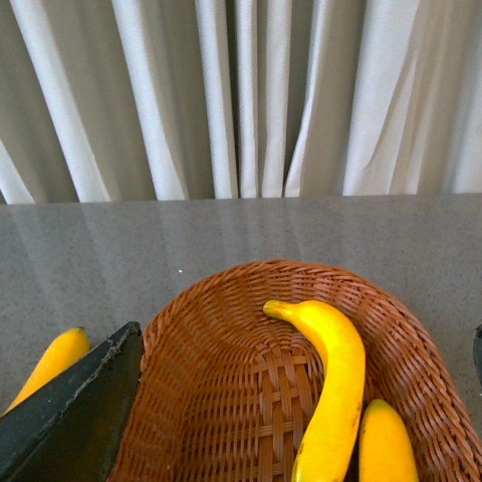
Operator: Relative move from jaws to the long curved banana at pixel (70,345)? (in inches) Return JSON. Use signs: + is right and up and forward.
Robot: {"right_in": -7.6, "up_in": -7.4, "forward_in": 7.4}
